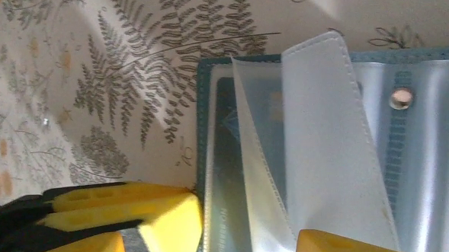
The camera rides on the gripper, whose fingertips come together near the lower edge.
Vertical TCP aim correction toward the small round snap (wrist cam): Up.
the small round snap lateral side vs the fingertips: Right.
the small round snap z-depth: 8.5 cm.
